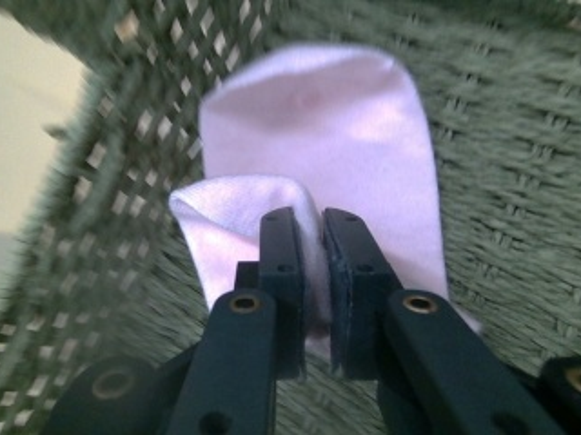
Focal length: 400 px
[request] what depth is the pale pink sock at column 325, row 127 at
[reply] 11.9 cm
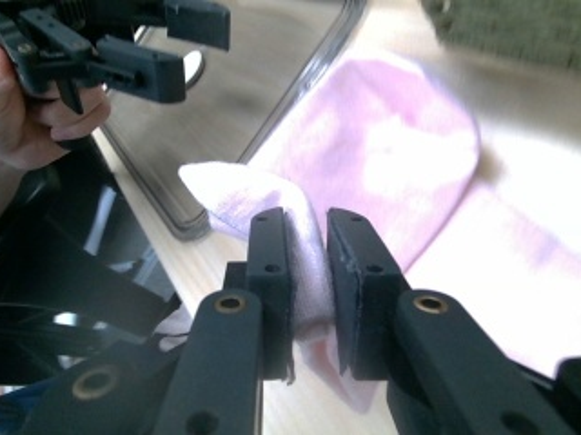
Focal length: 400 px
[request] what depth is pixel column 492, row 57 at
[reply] 17.4 cm
